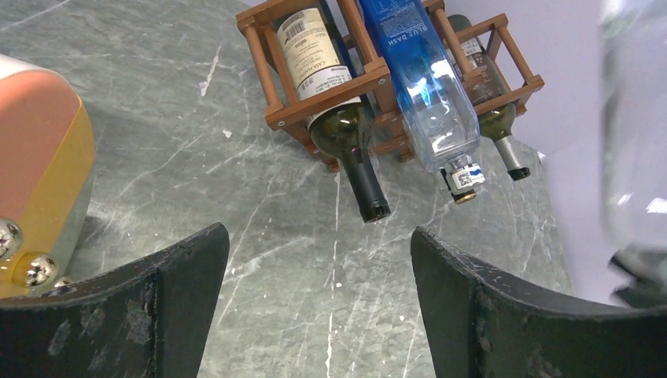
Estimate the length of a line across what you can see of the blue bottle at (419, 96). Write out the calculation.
Actual size ≈ 6.5 cm
Endpoints: (398, 106), (459, 79)
Size in pixels = sqrt((459 - 398)^2 + (106 - 79)^2) = 67 px
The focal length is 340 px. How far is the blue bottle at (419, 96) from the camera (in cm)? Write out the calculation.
Distance = focal length * actual size / size in pixels = 340 * 6.5 / 67 = 33.0 cm
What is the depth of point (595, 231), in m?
0.780
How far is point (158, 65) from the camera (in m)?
0.461
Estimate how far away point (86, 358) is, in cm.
6.3
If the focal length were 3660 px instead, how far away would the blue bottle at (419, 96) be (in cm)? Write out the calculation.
Distance = focal length * actual size / size in pixels = 3660 * 6.5 / 67 = 355.1 cm
